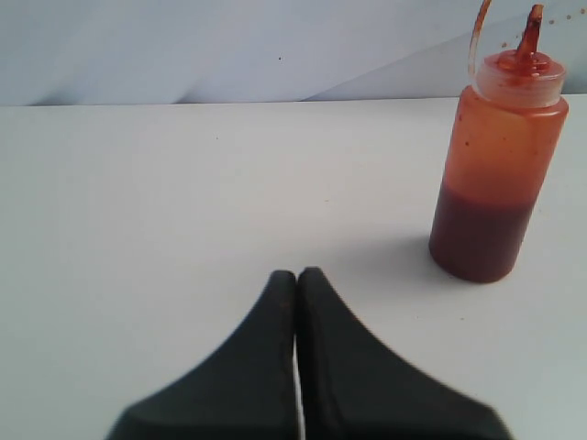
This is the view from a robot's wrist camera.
Input: From the camera, how far is the bottle at (496, 157) in cm?
Output: 31.6 centimetres
Input: Which is closer: the surface at (583, 106), the surface at (86, 391)?
Output: the surface at (86, 391)
Input: What's the camera depth reading for the surface at (408, 176) in cm?
Output: 51.7 centimetres
Input: Which of the surface at (87, 153) and the surface at (433, 205) is at the front, depth-wise?
Output: the surface at (433, 205)
Input: What is the distance between the surface at (86, 391) and the bottle at (496, 157), measured point to point in cm?
Output: 31.5 centimetres
Input: Give me the range from the camera to the surface at (83, 181). [cm]
Output: 50.8 centimetres
